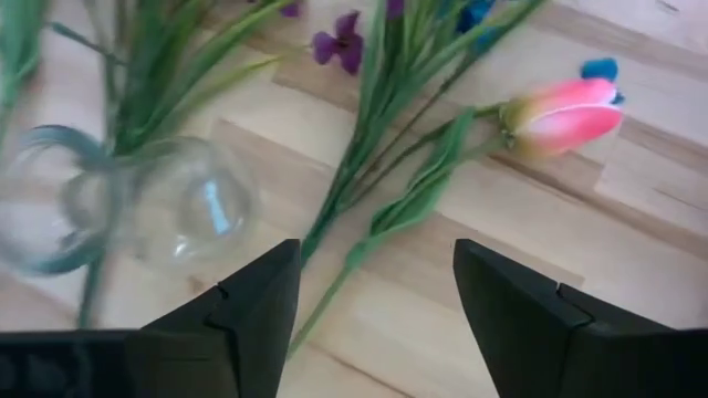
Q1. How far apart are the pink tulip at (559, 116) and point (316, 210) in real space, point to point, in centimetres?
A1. 12.6 cm

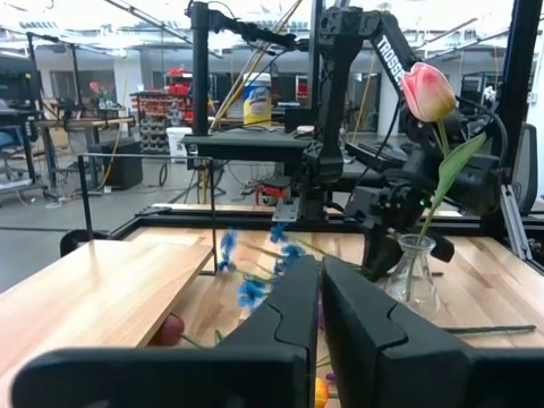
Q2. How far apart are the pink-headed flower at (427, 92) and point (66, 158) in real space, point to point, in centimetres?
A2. 467.7 cm

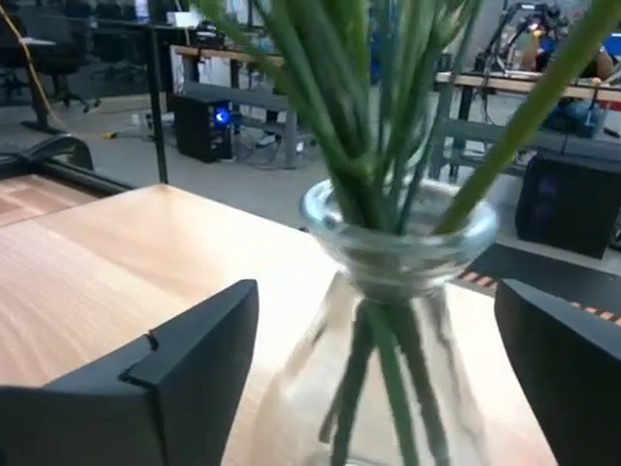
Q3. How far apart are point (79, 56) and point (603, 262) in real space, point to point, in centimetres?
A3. 466.2 cm

